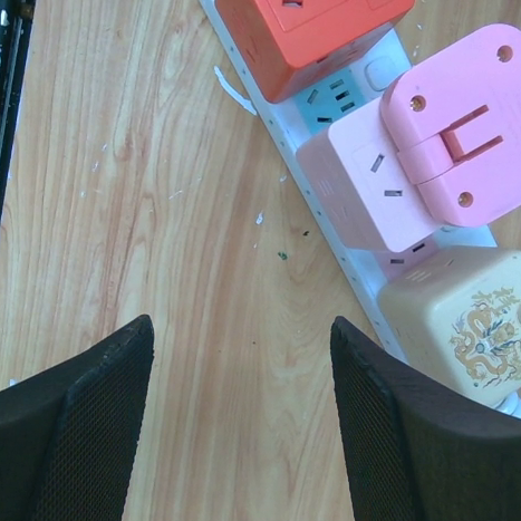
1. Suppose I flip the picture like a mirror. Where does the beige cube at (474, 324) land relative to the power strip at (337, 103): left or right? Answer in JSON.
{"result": "left"}
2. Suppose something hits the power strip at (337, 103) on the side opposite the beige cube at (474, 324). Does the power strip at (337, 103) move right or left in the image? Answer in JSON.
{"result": "right"}
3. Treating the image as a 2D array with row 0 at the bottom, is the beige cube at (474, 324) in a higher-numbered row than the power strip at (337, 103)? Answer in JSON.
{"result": "no"}
